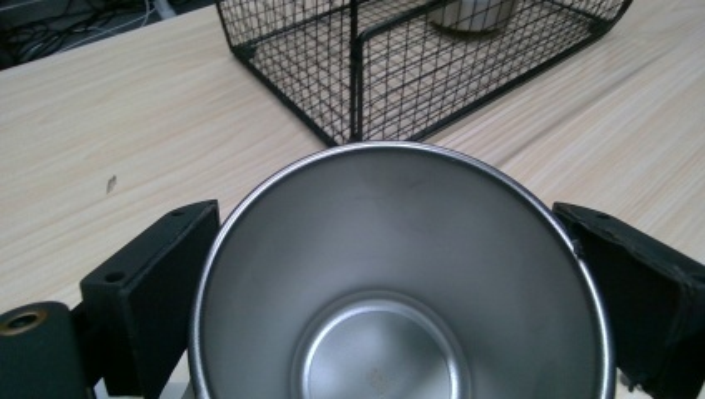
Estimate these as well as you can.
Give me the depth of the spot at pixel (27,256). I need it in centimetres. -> around 21.5 cm
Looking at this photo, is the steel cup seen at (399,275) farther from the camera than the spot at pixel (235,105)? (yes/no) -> no
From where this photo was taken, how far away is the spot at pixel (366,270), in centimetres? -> around 11.2 cm
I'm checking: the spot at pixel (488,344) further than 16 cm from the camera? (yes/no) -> no
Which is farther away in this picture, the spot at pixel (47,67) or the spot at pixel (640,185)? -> the spot at pixel (47,67)
